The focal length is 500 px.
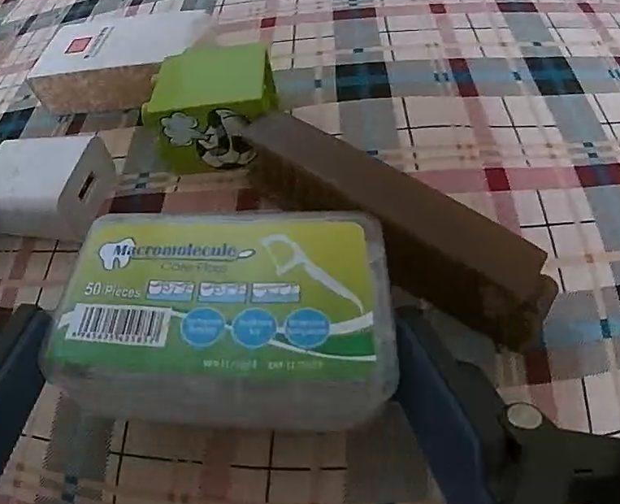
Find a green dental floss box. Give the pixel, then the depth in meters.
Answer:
[223,317], 0.103 meters

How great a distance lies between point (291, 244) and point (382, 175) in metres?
0.035

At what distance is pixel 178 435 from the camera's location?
12.3cm

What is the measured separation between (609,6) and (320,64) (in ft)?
0.544

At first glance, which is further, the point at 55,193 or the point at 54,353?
the point at 55,193

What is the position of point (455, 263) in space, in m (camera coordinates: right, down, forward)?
(0.036, 0.004, 0.119)

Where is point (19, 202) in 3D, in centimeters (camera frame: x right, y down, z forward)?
(-9.7, -1.5, 14.8)

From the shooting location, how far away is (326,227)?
0.119m

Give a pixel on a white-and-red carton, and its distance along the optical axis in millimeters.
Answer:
(117, 61), 178 millimeters

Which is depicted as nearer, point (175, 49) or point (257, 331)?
point (257, 331)

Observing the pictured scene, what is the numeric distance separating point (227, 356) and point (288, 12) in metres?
0.188

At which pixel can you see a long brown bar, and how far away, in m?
(397, 219), 0.126 m

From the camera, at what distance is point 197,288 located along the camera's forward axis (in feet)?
0.354

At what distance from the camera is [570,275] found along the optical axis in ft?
0.446

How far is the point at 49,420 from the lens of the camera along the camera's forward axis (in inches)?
4.96

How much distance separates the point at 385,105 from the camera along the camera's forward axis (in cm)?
18.0

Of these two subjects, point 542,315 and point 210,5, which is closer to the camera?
point 542,315

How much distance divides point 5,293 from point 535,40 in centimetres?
24.1

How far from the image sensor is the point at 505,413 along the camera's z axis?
0.081 metres

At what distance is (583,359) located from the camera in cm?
12.2
